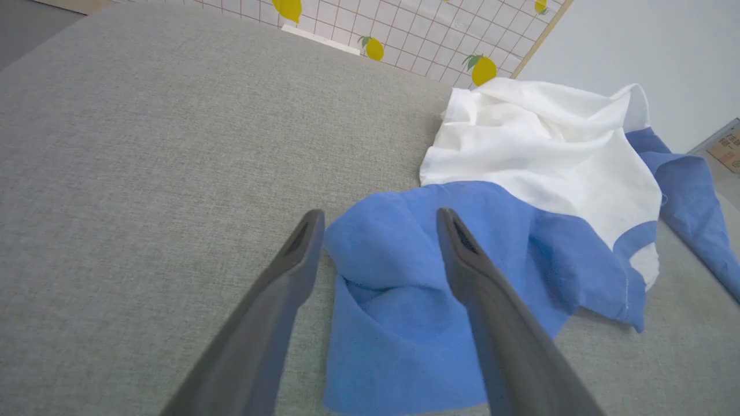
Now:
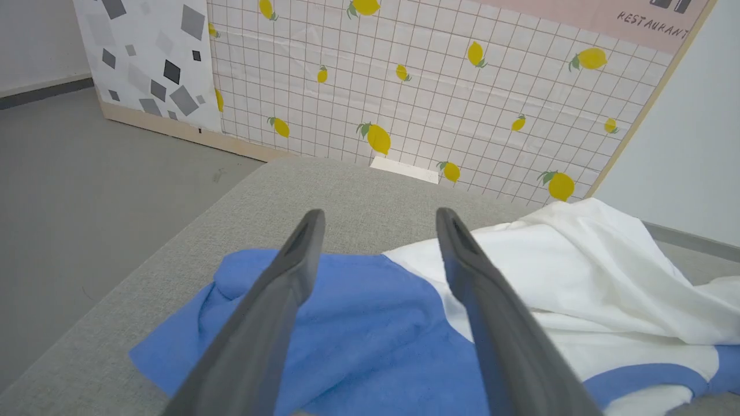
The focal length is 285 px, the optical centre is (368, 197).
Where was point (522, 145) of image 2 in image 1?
[451, 21]
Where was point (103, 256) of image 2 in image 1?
out of view
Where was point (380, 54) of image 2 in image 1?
out of view
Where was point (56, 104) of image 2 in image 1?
out of view
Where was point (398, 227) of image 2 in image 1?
[272, 94]
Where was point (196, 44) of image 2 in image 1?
out of view
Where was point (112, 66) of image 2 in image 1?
out of view
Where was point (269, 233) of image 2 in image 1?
[75, 97]
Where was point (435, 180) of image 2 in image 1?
[354, 59]
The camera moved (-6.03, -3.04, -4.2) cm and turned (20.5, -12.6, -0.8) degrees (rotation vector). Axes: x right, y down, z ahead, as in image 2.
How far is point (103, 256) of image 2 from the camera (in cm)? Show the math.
In image 1: out of view, so can't triangulate
Estimated depth ≈ 67.0 cm
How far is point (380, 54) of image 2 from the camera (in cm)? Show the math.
In image 1: out of view, so can't triangulate
Estimated depth ≈ 80.0 cm
